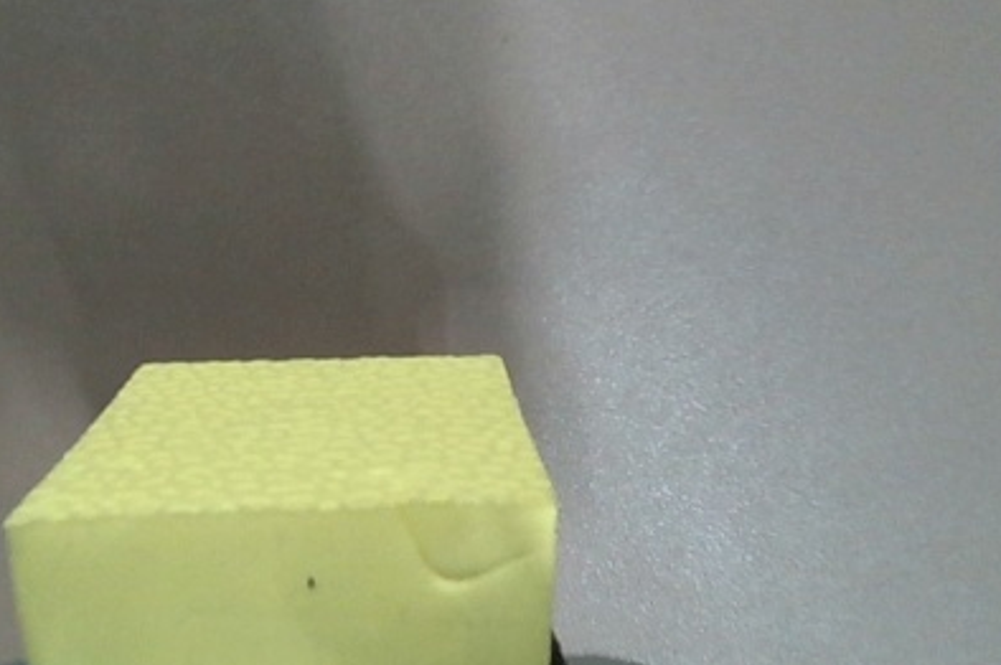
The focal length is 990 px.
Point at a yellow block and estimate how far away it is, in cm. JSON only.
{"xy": [285, 564], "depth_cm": 10.6}
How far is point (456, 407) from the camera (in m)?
0.137
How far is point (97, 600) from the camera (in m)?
0.107
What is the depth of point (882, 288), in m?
0.204
